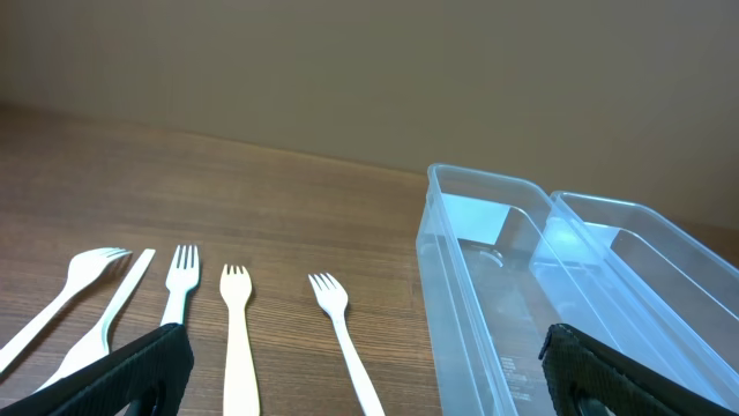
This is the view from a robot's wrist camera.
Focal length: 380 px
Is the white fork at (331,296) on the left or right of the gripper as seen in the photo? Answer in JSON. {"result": "left"}
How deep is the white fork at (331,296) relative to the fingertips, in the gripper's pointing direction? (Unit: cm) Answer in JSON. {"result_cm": 19.9}
